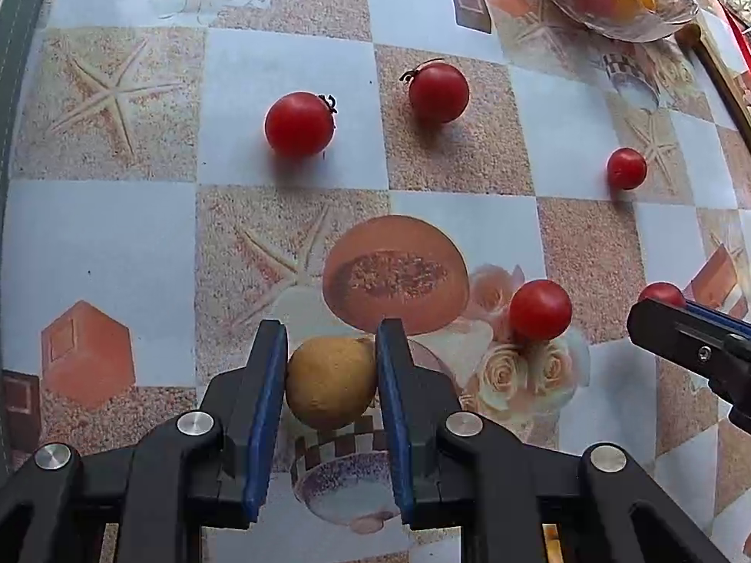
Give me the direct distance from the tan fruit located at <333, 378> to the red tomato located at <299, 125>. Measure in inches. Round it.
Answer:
3 in
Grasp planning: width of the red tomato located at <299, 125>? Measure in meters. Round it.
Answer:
0.02 m
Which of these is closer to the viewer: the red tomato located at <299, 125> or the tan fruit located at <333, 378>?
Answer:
the tan fruit
